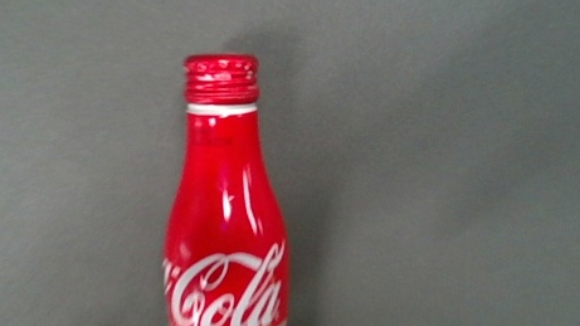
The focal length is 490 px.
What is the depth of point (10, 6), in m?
0.196
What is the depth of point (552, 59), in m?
0.206
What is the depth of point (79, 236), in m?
0.224
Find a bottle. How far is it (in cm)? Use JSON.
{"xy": [227, 262], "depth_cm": 16.6}
